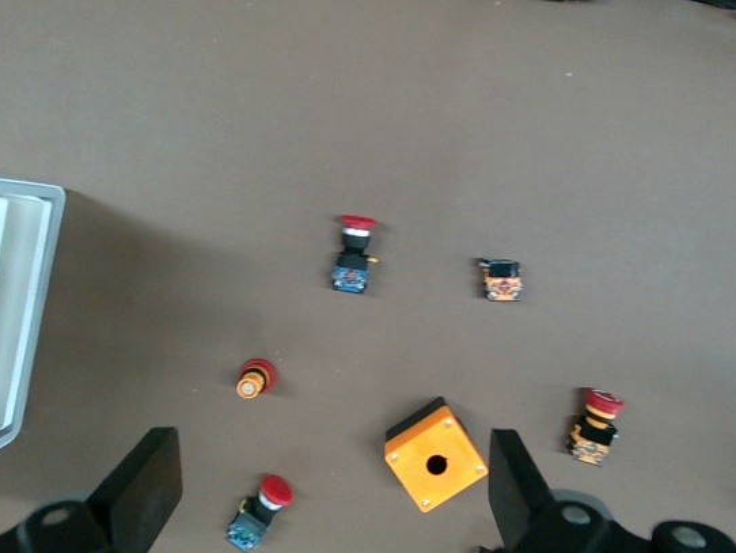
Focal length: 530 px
depth from camera for the spot at (580,353)
Report lengths in centimetres.
57.3 centimeters
Estimate, in the real 3D scene, the distance from the spot at (3,432) to the spot at (580,353). Report lengths in centimetres.
63.1 centimeters
distance from camera to the spot at (19,194) in centimetres?
50.3 centimeters
Checking: how far is the spot at (186,367) from my camera right now in centimetres?
58.4 centimeters
The spot at (90,477) is how far from the spot at (545,169) in centimetres?
60.9 centimeters
Tell me if the spot at (649,266) is beyond 40 centimeters from the camera.
Yes
